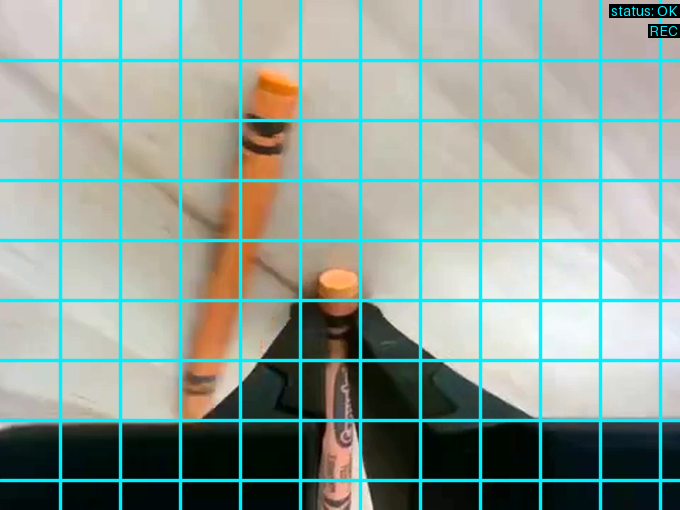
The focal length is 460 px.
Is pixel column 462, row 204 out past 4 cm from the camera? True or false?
True.
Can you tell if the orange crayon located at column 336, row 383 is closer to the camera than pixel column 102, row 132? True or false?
False.
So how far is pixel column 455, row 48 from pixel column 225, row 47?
~4.1 cm.
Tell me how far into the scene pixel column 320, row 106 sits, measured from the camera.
~8.5 cm.
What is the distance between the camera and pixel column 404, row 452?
~6.9 cm.
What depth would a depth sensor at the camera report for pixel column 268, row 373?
~7.1 cm.
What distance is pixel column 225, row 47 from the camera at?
~7.8 cm.
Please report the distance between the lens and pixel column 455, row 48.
~8.4 cm.
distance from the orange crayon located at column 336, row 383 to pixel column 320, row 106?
~5.9 cm.
